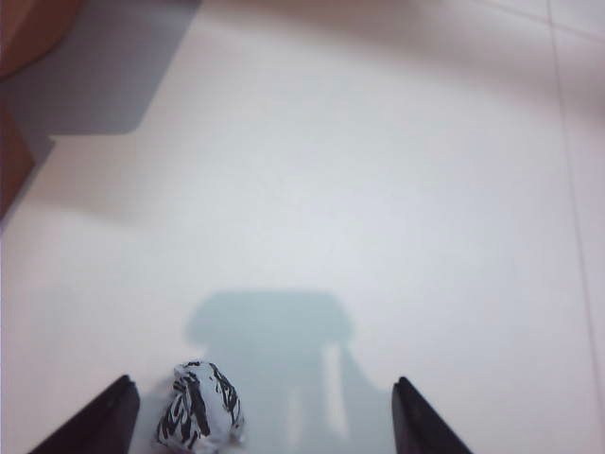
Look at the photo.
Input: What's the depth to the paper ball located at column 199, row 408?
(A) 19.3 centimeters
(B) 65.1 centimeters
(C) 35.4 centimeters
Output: A
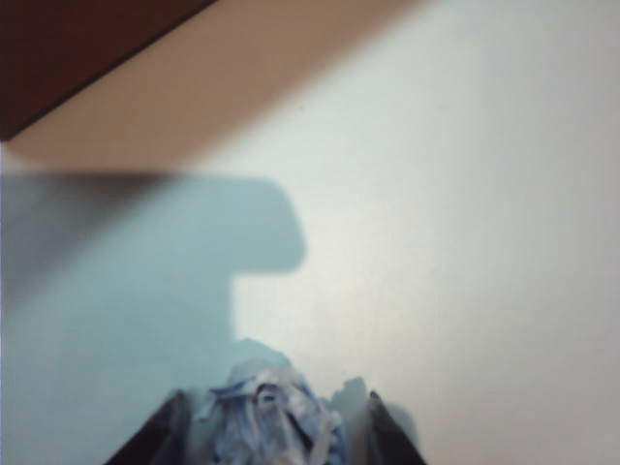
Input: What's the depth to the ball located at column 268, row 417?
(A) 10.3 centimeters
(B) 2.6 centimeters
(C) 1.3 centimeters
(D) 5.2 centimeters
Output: A
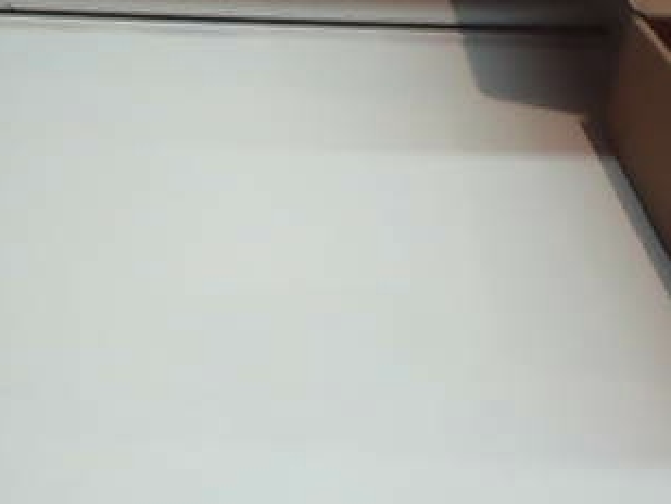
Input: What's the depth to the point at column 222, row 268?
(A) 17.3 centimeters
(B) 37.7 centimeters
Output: B
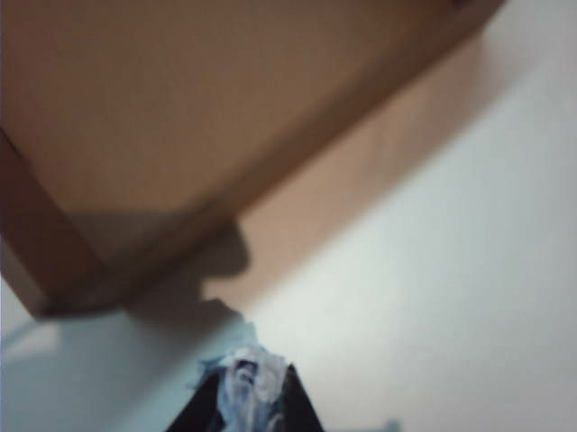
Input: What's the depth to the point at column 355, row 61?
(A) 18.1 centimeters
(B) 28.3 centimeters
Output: A
